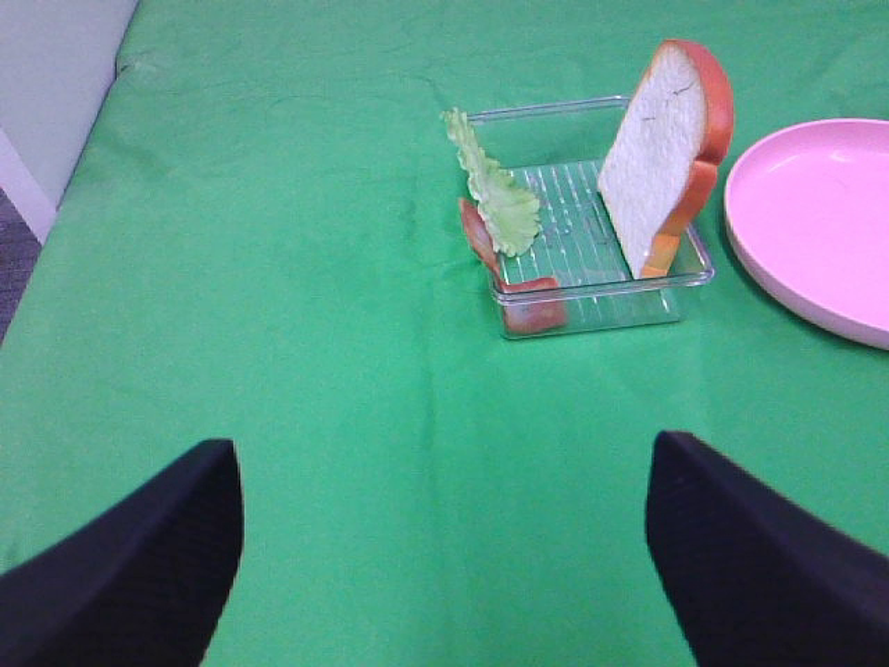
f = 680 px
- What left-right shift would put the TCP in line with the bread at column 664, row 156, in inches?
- right: 5.6 in
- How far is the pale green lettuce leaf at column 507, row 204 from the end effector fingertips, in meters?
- 0.415 m
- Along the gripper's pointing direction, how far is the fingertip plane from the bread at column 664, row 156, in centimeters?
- 32.8 cm
